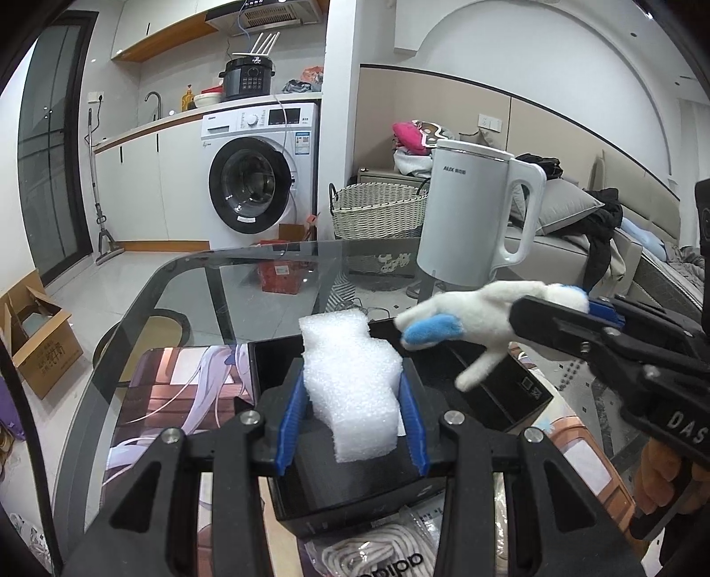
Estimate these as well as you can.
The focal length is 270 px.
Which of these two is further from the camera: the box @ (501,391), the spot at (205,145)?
the spot at (205,145)

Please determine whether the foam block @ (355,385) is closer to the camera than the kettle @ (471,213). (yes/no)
yes

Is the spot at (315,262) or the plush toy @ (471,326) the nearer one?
the plush toy @ (471,326)

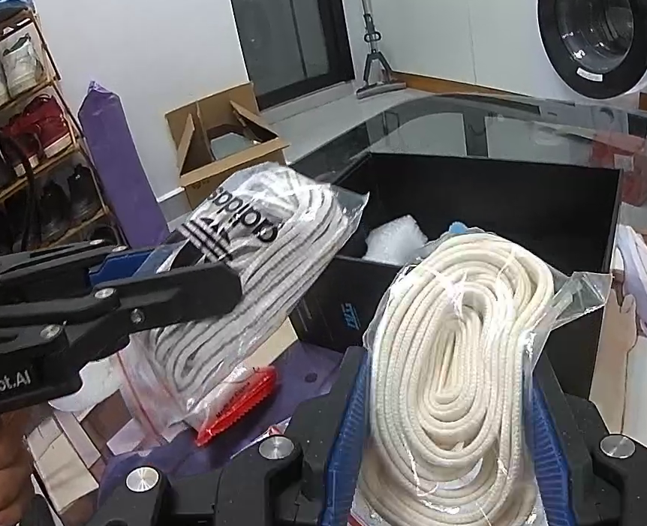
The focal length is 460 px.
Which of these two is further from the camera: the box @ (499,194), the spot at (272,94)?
the spot at (272,94)

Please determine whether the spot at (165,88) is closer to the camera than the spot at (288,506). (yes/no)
no

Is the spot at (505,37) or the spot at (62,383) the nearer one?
the spot at (62,383)

